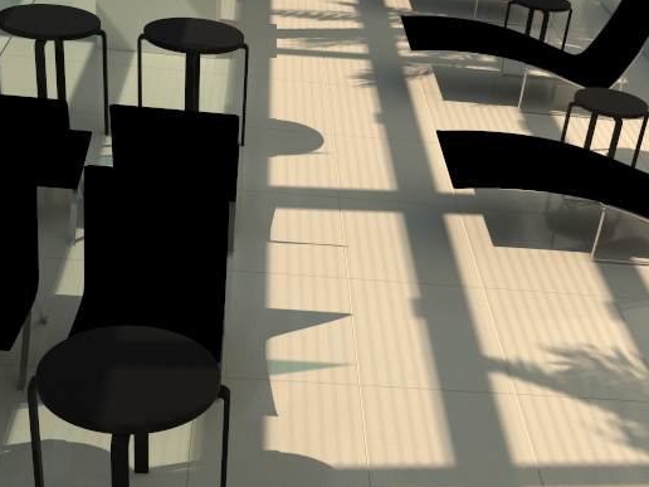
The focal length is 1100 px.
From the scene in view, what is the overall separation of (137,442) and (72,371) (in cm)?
73

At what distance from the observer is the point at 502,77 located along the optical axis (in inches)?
405

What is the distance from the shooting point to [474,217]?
7554 mm

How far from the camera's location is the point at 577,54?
33.6 feet

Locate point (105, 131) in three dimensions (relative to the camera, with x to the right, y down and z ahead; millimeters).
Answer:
(-1563, -775, 8160)

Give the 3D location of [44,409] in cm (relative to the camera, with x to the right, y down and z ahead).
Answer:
(-132, 78, 516)

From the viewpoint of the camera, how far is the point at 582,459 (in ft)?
17.0

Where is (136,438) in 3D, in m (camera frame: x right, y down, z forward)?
(-0.82, 0.84, 4.72)

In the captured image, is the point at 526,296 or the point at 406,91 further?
the point at 406,91

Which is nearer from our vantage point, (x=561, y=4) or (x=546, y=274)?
(x=546, y=274)

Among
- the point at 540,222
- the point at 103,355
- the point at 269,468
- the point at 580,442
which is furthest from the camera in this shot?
the point at 540,222

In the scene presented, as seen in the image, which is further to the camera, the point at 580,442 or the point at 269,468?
the point at 580,442

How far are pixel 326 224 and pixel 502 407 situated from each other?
83.9 inches

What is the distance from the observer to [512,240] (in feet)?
23.9

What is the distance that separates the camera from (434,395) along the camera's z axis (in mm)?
5566

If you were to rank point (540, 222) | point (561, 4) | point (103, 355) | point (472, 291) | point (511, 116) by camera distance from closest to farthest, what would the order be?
1. point (103, 355)
2. point (472, 291)
3. point (540, 222)
4. point (511, 116)
5. point (561, 4)

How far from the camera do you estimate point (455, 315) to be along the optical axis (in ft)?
20.8

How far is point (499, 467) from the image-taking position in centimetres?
507

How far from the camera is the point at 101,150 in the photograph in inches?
312

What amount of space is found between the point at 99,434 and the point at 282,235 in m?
2.32

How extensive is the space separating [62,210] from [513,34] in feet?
15.5

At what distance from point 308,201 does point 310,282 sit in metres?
1.11

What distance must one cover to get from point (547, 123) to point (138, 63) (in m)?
3.42
